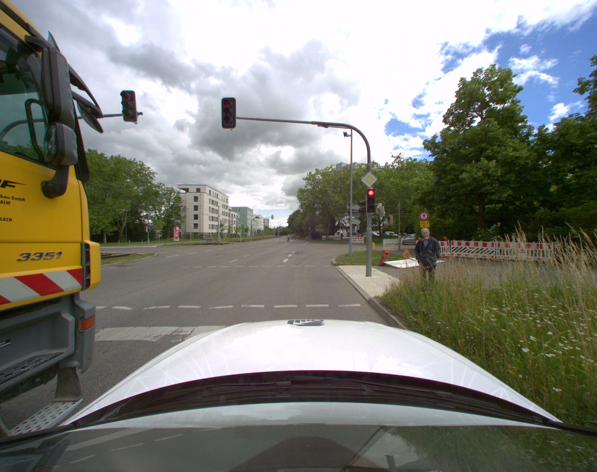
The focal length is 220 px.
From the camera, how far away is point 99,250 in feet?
6.03

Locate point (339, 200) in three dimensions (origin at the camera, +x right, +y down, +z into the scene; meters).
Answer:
(6.46, -5.98, 39.60)

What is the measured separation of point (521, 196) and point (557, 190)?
163cm

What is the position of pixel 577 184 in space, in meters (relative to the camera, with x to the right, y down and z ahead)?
(13.05, -2.33, 10.60)

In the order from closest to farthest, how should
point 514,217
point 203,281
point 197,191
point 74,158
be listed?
point 74,158 < point 203,281 < point 514,217 < point 197,191

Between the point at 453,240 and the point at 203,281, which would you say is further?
the point at 453,240

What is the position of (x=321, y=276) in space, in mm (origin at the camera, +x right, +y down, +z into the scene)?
(697, 1523, 8289)

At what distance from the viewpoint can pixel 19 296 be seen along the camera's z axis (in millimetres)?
1301

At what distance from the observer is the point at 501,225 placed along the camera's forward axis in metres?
16.0

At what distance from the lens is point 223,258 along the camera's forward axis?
14783 millimetres

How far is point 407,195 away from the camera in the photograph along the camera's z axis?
3215 cm

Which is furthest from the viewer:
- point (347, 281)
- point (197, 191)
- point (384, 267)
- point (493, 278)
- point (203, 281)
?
point (197, 191)

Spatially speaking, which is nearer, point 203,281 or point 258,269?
point 203,281

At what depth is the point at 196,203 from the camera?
71474mm

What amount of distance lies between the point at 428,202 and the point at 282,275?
12.5 metres

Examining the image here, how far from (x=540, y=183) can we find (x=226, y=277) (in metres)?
16.7

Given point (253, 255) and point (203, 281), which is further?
point (253, 255)

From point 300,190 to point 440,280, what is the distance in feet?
135

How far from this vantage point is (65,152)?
140 cm

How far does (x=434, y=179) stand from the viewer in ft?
52.7

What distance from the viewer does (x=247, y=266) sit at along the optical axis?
10972mm

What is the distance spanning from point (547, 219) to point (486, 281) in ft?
49.9

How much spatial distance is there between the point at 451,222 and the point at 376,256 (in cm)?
915
